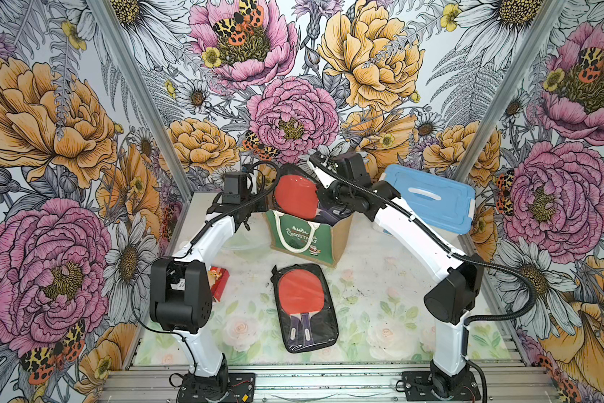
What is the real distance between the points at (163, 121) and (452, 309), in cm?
107.9
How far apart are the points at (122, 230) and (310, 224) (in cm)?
57.2
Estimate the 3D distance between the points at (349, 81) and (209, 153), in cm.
61.3
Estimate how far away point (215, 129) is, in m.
1.044
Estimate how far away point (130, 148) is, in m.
0.877
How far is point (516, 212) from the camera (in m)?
0.896
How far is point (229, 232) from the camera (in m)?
0.651
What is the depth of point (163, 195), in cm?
108.2
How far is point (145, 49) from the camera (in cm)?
83.4
